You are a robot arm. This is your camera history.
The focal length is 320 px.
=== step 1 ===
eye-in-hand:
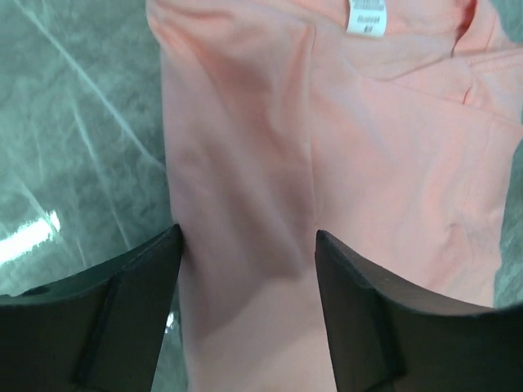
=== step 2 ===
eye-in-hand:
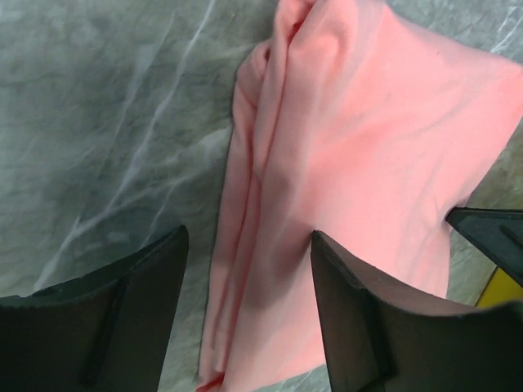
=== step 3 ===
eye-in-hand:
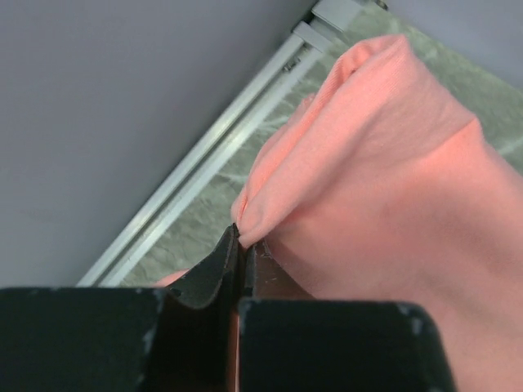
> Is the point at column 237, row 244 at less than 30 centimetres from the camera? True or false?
True.
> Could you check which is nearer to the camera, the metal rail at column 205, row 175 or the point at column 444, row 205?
point at column 444, row 205
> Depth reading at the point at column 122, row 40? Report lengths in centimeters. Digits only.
15.6
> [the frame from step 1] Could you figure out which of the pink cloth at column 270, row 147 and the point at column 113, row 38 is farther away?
pink cloth at column 270, row 147
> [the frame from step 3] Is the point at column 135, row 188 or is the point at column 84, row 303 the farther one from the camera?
point at column 135, row 188
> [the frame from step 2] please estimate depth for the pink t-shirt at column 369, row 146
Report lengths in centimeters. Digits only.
16.5
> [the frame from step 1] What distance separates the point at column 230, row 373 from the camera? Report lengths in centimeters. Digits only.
16.3
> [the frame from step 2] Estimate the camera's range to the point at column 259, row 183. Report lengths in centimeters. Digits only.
13.8
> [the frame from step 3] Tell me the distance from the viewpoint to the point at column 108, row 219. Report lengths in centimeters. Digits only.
23.7
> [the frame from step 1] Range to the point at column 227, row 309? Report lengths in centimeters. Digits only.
15.9
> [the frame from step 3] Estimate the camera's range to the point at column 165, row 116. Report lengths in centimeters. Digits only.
20.9
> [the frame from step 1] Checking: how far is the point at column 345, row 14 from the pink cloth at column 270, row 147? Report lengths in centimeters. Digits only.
9.0
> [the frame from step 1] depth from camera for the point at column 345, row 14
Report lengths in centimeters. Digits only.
17.8
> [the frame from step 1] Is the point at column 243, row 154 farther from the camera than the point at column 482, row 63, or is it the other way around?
point at column 482, row 63
